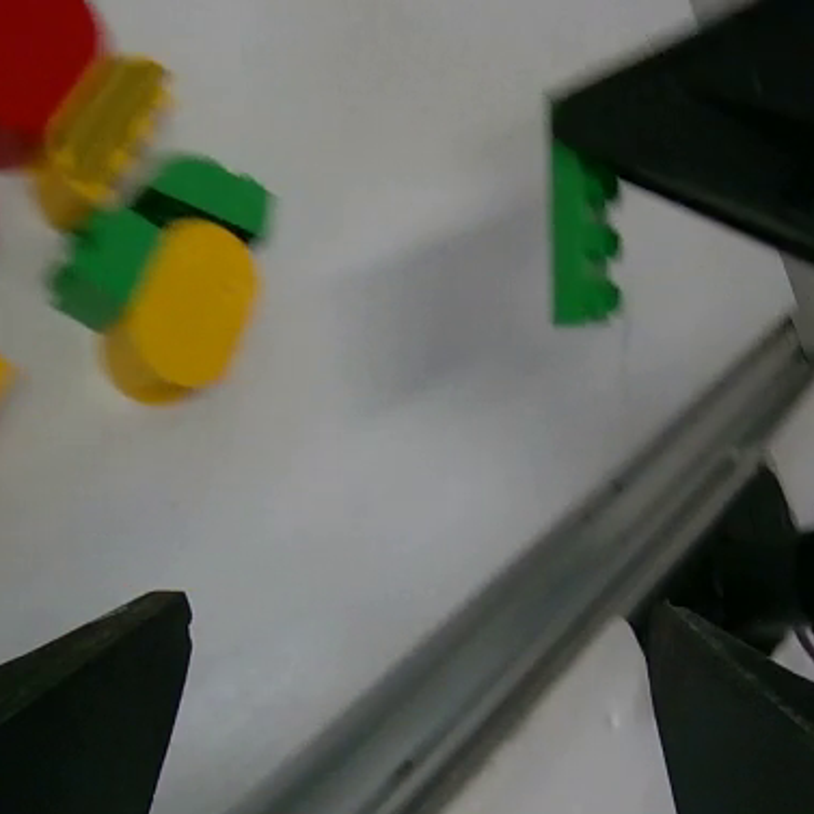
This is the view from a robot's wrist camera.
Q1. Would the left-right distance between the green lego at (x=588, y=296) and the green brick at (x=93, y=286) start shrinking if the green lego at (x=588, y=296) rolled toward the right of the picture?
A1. no

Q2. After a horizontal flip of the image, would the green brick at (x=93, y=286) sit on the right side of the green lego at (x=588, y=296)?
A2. yes

